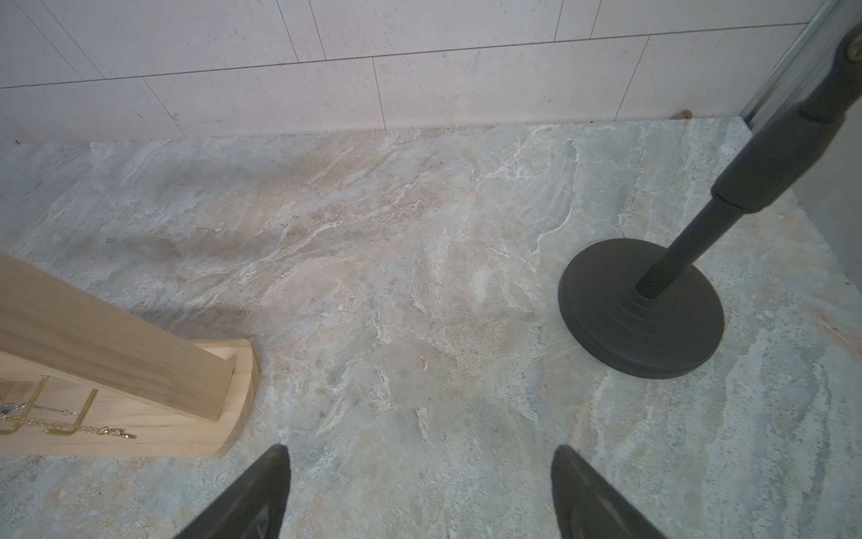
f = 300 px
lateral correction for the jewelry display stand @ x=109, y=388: left
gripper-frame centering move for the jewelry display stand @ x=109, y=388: left: 6.6 inches, down: 1.2 inches
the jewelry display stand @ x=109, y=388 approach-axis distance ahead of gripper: 2.3 inches
